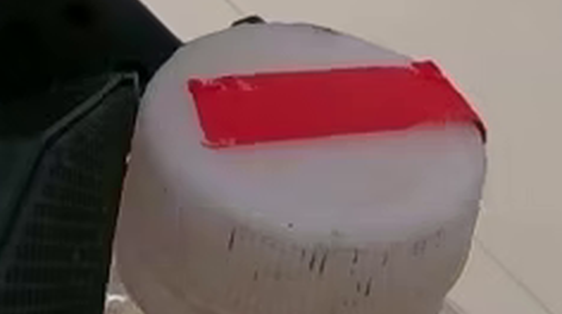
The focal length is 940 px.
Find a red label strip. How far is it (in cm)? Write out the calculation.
Pixel: (391, 98)
Edges: (199, 109), (463, 99)
Size in the image = sqrt((463 - 199)^2 + (109 - 99)^2) = 264 px
Real size: about 3.3 cm
Distance = focal length * real size / size in the image = 940 * 3.3 / 264 = 11.8 cm
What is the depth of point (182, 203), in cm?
10.0
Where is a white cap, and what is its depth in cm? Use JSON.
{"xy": [296, 265], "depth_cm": 9.6}
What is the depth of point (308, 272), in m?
0.096
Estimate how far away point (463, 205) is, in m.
0.104
